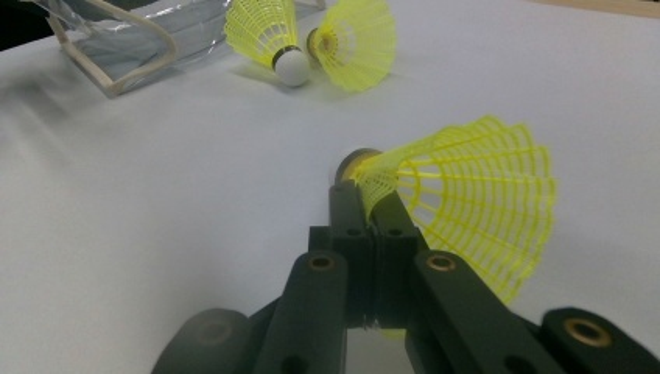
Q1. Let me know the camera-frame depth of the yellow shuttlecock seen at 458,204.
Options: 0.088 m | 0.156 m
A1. 0.156 m

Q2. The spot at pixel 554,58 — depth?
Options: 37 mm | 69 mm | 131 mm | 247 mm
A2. 247 mm

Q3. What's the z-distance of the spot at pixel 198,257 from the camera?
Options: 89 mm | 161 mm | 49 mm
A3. 161 mm

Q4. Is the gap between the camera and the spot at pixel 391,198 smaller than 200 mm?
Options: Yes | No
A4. Yes

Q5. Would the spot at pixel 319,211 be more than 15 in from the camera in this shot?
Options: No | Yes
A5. No

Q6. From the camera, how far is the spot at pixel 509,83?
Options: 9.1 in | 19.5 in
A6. 9.1 in

